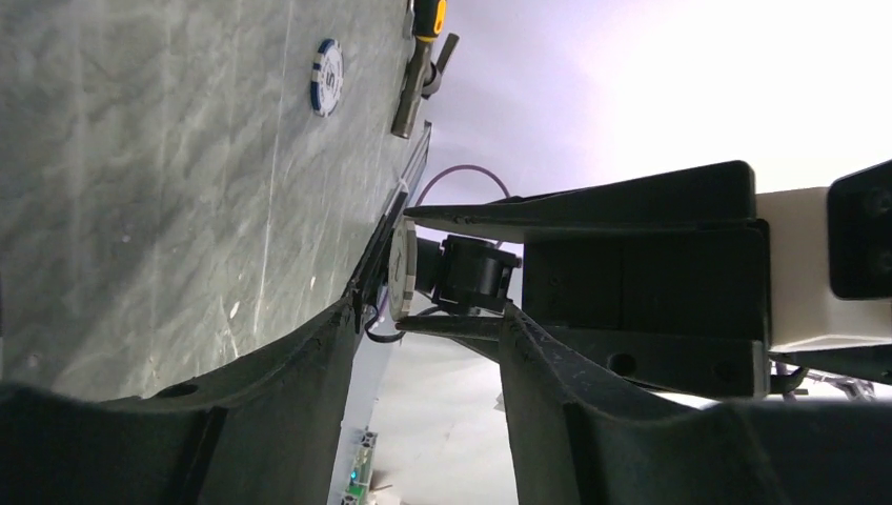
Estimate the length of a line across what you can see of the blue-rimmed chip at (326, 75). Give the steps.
Real size ≈ 3.9 cm
Endpoints: (326, 39), (326, 116)
Apparent size = 116 - 39 = 77 px
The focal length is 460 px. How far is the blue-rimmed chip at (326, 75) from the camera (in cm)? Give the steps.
Distance from the camera = focal length * real size / apparent size = 460 * 3.9 / 77 = 23.3 cm
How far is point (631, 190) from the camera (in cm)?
16.9
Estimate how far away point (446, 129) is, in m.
0.739
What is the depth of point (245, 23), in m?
0.158
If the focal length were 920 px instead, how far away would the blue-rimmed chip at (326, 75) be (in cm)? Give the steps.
Distance from the camera = focal length * real size / apparent size = 920 * 3.9 / 77 = 46.6 cm
